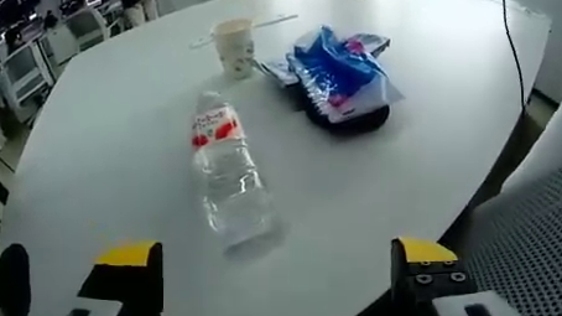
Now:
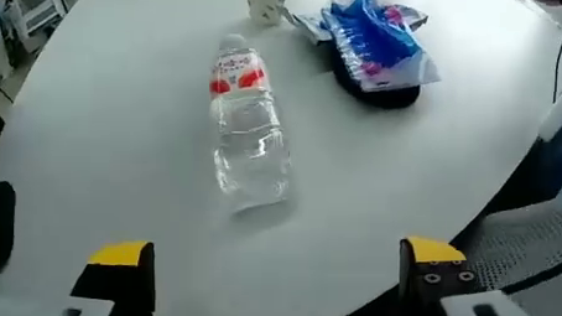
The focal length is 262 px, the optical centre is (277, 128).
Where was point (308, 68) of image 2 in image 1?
[280, 110]
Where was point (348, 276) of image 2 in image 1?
[338, 291]
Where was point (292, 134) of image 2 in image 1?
[270, 172]
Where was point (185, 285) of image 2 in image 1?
out of view
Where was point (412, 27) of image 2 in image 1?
[374, 54]
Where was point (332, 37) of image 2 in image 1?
[298, 79]
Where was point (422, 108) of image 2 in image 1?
[392, 126]
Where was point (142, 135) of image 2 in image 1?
[139, 191]
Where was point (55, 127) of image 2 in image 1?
[58, 190]
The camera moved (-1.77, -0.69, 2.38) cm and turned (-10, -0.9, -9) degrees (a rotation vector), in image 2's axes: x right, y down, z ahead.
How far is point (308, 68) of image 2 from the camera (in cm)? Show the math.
In image 1: (280, 110)
Lens distortion: small
Without the rotation = (280, 110) rotated by (10, 0.9, 9) degrees = (291, 64)
Disparity in x = 291 - 308 = -17 px
Pixels from centre = 291 - 277 = 14 px
Depth = (focal length * move right - pixels from centre * move ahead) / disparity = (262 * (-1.77) - 14 * 2.38) / (-17) = (-463.74 - 33.32) / (-17) = -497.06 / (-17) = 29.2 cm
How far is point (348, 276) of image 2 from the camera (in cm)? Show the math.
In image 1: (338, 291)
Lens distortion: too large to triangulate
Depth by eye ≈ 15.0 cm
